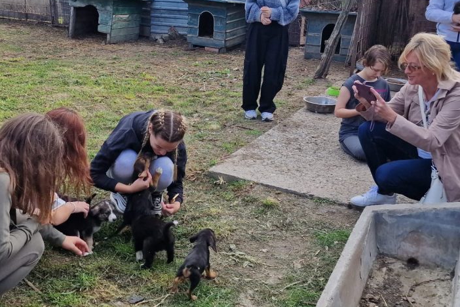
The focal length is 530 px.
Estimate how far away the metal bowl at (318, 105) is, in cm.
599.2
